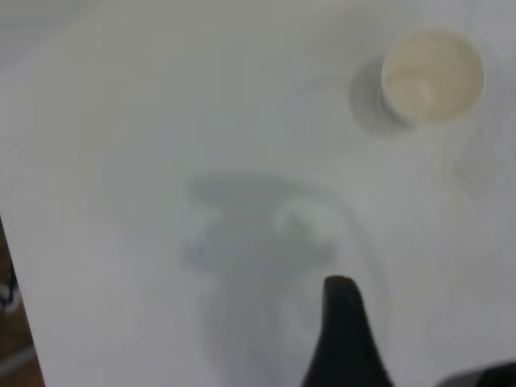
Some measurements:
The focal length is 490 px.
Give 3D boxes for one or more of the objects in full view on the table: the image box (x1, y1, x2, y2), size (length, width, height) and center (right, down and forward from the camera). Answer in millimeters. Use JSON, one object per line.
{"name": "white cup", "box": [381, 28, 485, 125], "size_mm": [100, 81, 70], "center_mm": [179, -117, 522]}

